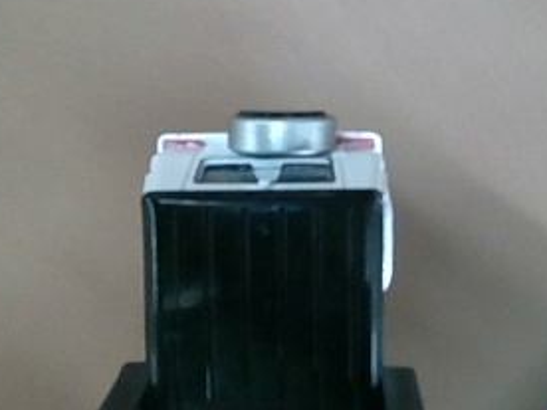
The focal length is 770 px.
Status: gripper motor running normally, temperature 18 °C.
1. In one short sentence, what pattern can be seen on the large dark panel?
It has faint vertical lines running down it.
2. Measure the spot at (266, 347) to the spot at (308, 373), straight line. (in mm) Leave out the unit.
9
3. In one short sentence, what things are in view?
A shiny black panel, a white object with reddish patches, a round silver piece with a dark top, and black parts at the bottom edge are in view.
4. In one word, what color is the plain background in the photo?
Brown
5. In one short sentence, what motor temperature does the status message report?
The status message reports a motor temperature of 18 °C.
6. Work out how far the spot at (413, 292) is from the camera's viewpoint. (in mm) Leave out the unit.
351
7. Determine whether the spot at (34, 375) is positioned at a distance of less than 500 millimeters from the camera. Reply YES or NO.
YES
